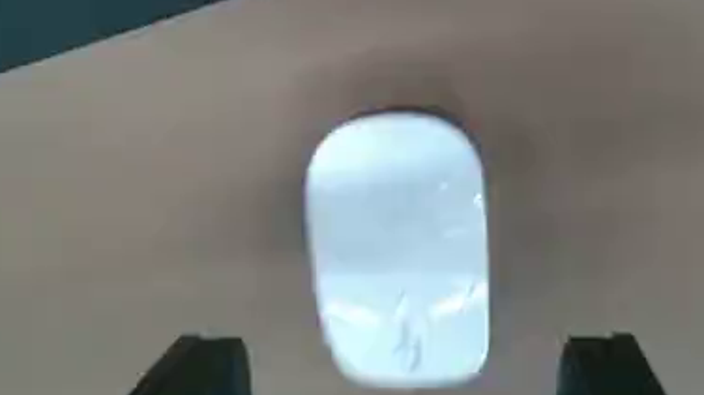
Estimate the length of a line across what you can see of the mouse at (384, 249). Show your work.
Physical size ≈ 5.9 cm
Opposite edges: (310, 251), (488, 247)
Apparent size = √((488 - 310)² + (251 - 247)²) = 178 px
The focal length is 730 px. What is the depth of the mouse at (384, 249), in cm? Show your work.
Distance = focal length × physical size / apparent size = 730 × 5.9 / 178 = 24.2 cm
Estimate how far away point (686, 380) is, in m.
0.284
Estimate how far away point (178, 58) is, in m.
0.235
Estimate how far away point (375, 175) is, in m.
0.229
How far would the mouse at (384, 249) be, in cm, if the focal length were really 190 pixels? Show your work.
Distance = focal length × physical size / apparent size = 190 × 5.9 / 178 = 6.3 cm
